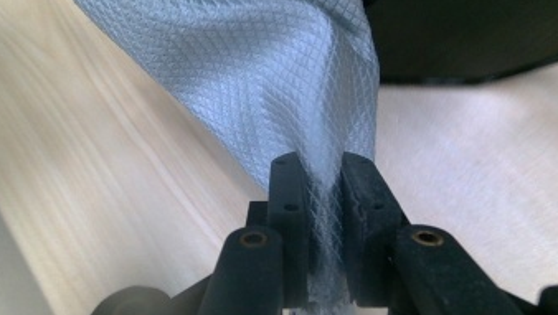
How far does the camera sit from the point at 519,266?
0.131 m

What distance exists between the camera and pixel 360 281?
2.99 inches

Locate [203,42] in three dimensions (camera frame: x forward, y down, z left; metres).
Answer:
(0.104, -0.033, 0.021)

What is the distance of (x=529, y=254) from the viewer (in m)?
0.131

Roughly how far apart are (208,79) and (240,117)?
1.7cm

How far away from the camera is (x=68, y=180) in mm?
181

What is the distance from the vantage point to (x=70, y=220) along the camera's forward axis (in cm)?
17.7

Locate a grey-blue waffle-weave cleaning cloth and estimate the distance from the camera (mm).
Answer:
(260, 55), 104 mm

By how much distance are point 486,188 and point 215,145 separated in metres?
0.115

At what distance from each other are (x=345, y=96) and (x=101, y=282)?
0.477 ft

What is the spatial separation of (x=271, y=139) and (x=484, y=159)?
0.297 ft

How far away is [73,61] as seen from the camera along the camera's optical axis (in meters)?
0.191

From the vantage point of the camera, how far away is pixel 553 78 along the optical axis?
13.8 centimetres

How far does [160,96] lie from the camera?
0.578ft

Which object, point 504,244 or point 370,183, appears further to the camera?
point 504,244

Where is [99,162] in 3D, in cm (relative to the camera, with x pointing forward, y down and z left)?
(17.9, 0.2, 8.8)

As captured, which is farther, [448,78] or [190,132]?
[190,132]

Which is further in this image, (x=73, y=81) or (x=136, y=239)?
(x=73, y=81)
